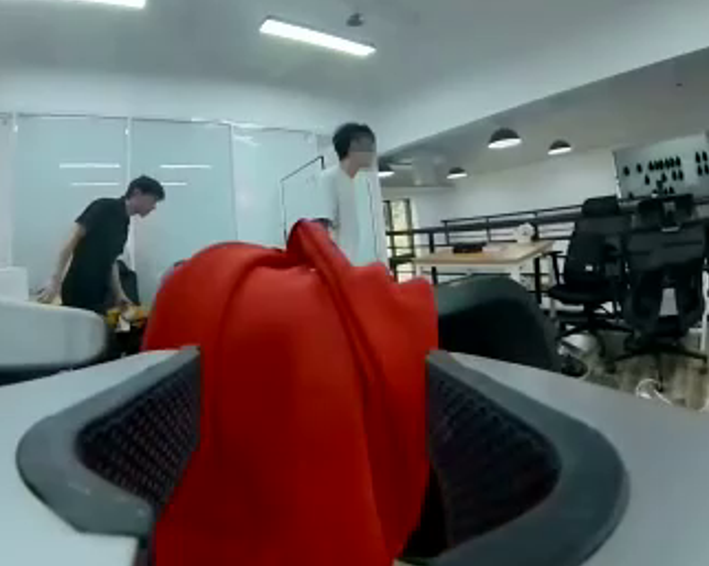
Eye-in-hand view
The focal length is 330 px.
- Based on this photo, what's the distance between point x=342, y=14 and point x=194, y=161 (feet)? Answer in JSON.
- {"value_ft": 8.1}
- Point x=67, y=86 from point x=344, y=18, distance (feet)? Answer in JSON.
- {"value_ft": 10.7}
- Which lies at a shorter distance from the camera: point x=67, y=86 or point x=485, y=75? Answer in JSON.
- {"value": "point x=67, y=86"}
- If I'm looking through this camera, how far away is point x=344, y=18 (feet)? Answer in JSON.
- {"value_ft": 10.3}
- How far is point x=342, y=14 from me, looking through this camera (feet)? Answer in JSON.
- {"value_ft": 9.9}
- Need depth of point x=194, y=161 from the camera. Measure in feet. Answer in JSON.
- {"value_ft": 10.3}
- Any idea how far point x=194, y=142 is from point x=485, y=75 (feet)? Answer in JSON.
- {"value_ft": 11.3}
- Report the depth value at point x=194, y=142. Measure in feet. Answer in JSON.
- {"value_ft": 10.2}
